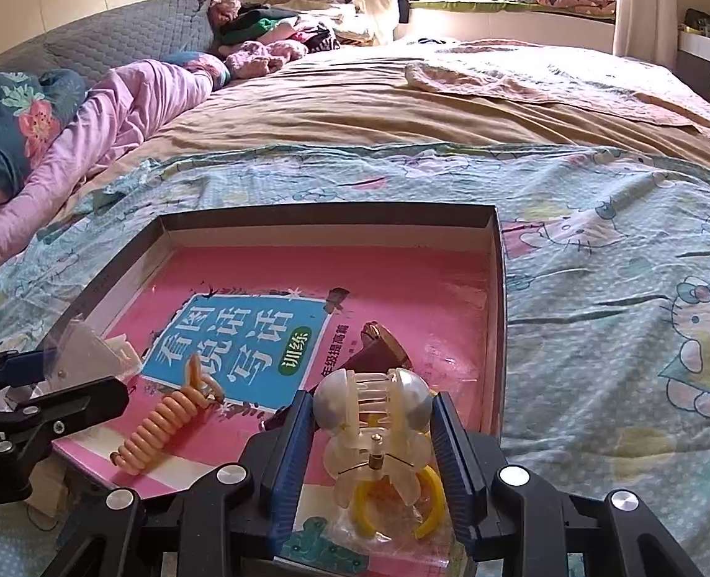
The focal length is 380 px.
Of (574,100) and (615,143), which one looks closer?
(615,143)

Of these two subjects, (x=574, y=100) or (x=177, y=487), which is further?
(x=574, y=100)

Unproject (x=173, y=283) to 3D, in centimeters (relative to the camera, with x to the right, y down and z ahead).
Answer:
(-15.6, -0.5, 30.1)

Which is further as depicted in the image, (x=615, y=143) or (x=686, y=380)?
(x=615, y=143)

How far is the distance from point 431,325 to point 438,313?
1.1cm

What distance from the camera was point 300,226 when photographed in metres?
0.294

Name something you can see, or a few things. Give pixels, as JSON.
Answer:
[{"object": "orange spiral hair tie", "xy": [165, 425]}, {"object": "yellow ring", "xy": [398, 512]}]

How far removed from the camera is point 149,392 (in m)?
0.211

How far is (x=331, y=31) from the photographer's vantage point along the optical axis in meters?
1.820

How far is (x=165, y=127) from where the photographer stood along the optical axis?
2.975ft

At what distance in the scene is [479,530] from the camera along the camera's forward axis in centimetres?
6.0

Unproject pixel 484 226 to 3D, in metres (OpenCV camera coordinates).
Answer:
(0.087, -0.043, 0.246)

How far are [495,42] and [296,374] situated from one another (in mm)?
1545

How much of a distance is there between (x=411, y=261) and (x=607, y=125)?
436mm

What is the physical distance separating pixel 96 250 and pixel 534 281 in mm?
479

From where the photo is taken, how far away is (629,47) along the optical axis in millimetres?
1575

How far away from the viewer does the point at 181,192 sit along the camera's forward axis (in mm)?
480

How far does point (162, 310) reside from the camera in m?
0.274
